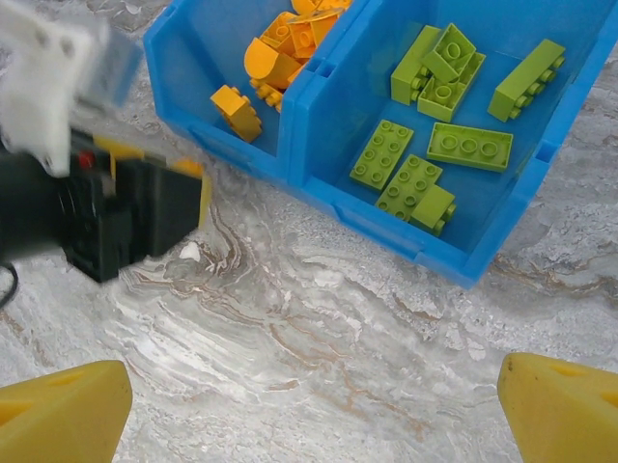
If the left and right halves of the photo were swapped, would the green legos at [469, 148] end up in the left half? Return JSON.
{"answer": "yes"}
If the photo were mistakenly rotated 180 degrees and then flipped left-to-right, which side of centre would the green legos at [469, 148] be on, left or right? Return JSON.
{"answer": "right"}
